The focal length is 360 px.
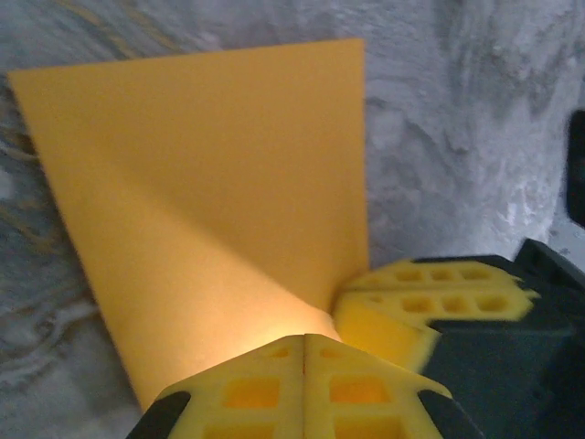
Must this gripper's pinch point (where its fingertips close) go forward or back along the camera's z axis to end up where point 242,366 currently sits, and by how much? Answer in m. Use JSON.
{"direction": "back", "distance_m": 0.020}

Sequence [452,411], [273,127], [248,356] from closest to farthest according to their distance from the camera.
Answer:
[452,411] < [248,356] < [273,127]

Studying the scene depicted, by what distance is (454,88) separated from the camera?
0.591 feet

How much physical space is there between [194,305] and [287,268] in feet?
0.110

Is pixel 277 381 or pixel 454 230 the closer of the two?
pixel 277 381

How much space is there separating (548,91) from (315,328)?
1.097 feet

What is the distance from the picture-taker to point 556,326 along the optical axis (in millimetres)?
103

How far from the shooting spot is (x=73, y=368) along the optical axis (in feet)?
0.244

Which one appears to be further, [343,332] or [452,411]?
[343,332]

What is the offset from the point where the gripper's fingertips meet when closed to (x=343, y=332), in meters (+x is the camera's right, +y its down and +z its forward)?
(0.016, 0.007, 0.040)

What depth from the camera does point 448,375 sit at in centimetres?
10.9

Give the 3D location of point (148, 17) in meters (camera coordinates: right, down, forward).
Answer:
(-0.030, -0.040, 0.071)

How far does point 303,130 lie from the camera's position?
0.106m

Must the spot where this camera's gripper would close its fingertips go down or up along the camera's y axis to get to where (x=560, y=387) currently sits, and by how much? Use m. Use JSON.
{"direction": "down", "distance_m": 0.018}

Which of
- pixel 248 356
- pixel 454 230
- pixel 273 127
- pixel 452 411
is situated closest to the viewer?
pixel 452 411

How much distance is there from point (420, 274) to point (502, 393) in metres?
0.047

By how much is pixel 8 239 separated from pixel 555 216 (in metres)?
0.688

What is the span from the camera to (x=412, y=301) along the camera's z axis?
124mm

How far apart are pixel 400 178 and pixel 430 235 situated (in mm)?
53

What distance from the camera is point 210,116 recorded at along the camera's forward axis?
8.4 cm

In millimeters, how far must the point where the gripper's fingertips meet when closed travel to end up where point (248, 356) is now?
20

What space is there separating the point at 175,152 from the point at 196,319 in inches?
1.70

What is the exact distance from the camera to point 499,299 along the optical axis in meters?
0.118

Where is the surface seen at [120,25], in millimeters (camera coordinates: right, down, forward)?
(-34, -37, 68)

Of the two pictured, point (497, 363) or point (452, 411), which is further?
point (497, 363)

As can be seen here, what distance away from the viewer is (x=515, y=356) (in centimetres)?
10.3

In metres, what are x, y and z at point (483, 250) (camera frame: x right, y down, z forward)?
(0.145, 0.023, 0.277)
